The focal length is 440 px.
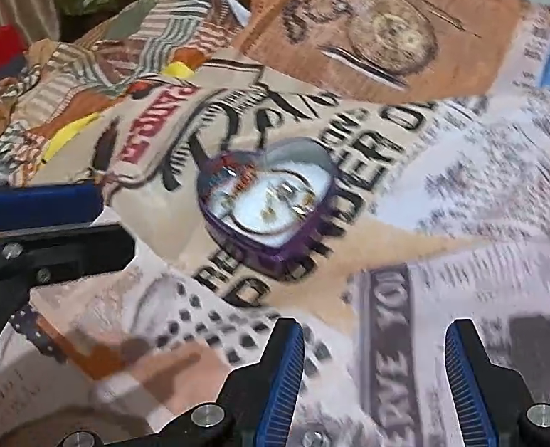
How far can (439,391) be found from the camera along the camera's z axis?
0.642ft

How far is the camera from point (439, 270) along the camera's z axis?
241 mm

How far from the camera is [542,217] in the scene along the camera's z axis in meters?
0.260

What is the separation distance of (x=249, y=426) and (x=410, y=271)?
0.616 ft

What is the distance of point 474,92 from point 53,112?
0.751 metres

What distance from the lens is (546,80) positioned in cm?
51.5

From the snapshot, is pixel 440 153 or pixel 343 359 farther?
pixel 440 153

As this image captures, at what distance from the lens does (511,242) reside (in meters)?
0.245

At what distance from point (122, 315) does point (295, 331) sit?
196 millimetres

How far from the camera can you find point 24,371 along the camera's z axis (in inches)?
9.70

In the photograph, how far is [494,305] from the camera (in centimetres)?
22.1

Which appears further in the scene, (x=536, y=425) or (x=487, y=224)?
(x=487, y=224)

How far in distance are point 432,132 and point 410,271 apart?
168mm

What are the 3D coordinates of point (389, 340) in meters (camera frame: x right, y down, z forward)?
(0.057, 0.060, 0.214)

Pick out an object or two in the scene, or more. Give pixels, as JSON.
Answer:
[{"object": "smaller silver ring", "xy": [315, 440]}]

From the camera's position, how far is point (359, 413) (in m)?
0.193

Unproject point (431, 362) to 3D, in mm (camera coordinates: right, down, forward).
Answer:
(78, 72, 208)

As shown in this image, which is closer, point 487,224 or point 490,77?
point 487,224
